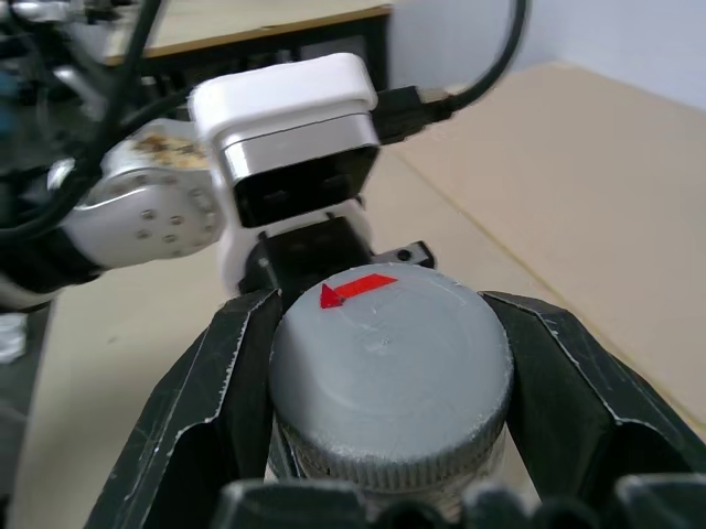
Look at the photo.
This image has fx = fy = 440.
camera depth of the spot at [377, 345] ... 8.4 centimetres
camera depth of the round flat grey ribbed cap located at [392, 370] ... 8.0 centimetres
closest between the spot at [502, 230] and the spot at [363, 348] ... The spot at [363, 348]
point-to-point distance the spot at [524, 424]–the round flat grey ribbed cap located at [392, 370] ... 2.5 centimetres
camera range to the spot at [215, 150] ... 11.5 centimetres
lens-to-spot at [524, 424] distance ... 7.7 centimetres
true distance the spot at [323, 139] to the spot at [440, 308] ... 5.8 centimetres
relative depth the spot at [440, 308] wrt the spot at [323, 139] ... -2.9 centimetres
